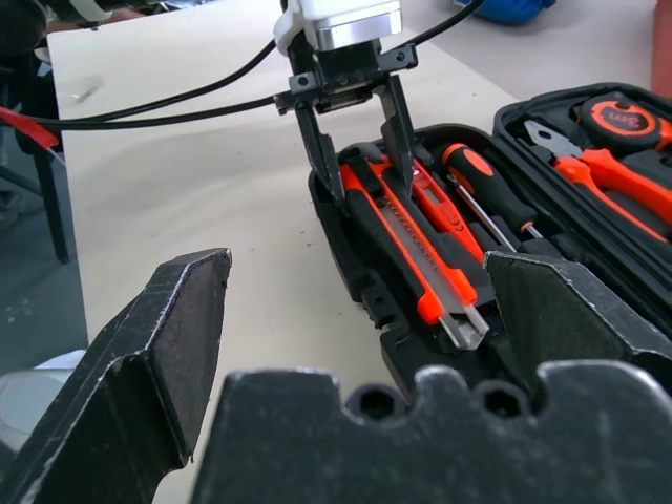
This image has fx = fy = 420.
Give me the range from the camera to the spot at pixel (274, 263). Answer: 0.266 m
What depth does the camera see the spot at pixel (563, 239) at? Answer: 0.242 m
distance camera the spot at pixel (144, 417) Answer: 0.061 m
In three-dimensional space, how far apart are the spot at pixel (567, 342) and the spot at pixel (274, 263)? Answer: 0.210 m
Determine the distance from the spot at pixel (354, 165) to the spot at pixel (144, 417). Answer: 0.226 m
